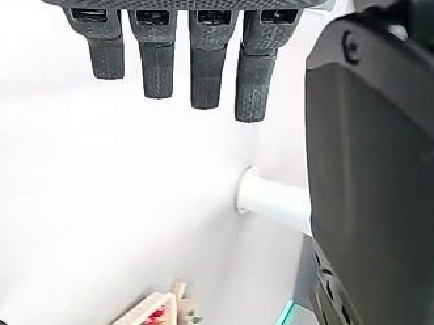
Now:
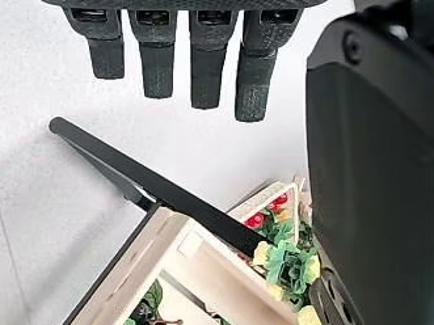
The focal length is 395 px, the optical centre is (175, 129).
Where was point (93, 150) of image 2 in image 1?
out of view
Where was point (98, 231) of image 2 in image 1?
out of view
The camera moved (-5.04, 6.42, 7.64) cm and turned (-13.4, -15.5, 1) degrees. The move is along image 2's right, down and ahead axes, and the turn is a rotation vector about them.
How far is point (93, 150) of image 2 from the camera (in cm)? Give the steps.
In image 1: out of view, so can't triangulate
Depth ≈ 65.5 cm
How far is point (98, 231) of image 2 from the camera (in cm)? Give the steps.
In image 1: out of view, so can't triangulate
Depth ≈ 91.4 cm
